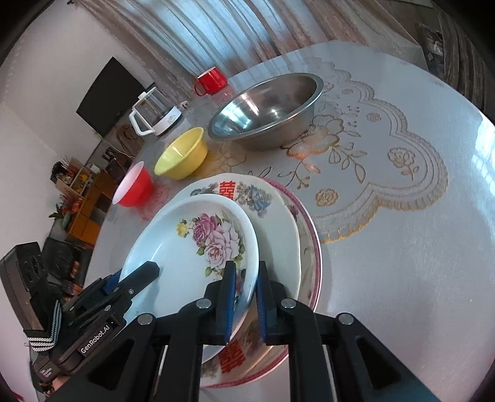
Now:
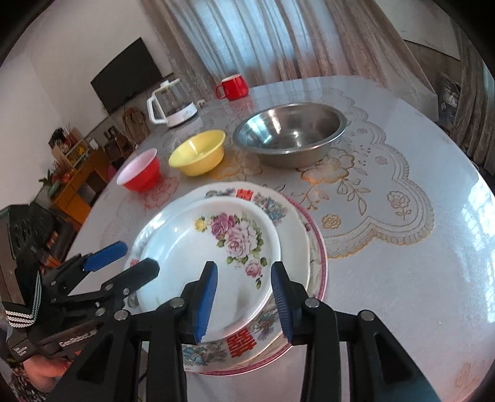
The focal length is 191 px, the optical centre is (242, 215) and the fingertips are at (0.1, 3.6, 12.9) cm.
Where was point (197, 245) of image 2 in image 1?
[180, 252]
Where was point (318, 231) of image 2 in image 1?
[306, 213]
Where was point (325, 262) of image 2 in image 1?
[318, 248]
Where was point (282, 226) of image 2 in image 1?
[268, 217]
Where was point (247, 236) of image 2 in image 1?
[229, 240]
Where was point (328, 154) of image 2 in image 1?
[314, 123]
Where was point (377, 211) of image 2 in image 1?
[378, 175]
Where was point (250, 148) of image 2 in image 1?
[228, 137]
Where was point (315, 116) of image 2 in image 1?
[290, 87]
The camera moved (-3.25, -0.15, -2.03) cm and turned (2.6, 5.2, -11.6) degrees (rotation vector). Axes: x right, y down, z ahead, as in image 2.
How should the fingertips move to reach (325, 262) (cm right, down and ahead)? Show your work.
In image 1: (318, 248)
Lens distortion: too large to triangulate
Depth ≈ 13.6 cm
Right of the camera ≈ 6.5 cm
Down from the camera ≈ 3.6 cm
From the fingertips = (right, down, depth) - fingertips = (6.5, 3.6, 13.6) - (0.1, 3.6, 12.9) = (6.4, 0.0, 0.7) cm
Between the fingers? no
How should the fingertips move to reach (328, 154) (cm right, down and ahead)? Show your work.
In image 1: (314, 123)
Lens distortion: large, but it has little effect on this depth
With the camera's turn undone = (314, 123) rotated by (-2.6, -5.2, 11.6) degrees = (309, 150)
Disparity in x = 309 - 328 = -19 px
Pixels from centre = 309 - 242 = 67 px
Depth = (focal length × move right - pixels from centre × move ahead) / disparity = (191 × (-3.25) - 67 × (-2.03)) / (-19) = (-620.75 - (-136.01)) / (-19) = -484.74 / (-19) = 25.5 cm
Right of the camera ≈ 12.9 cm
Down from the camera ≈ -9.2 cm
From the fingertips = (right, down, depth) - fingertips = (12.9, -9.2, 25.5) - (0.1, 3.6, 12.9) = (12.8, -12.8, 12.6) cm
Between the fingers? no
